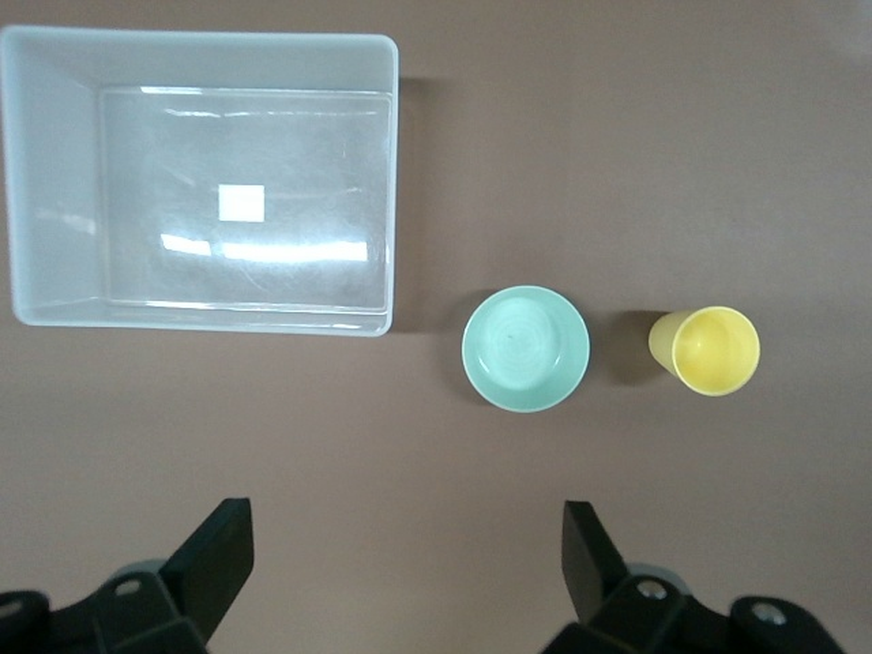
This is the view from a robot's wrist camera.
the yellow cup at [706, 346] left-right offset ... Right: 27.0 cm
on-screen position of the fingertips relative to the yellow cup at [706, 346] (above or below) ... Below
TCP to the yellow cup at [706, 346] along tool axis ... 35.3 cm
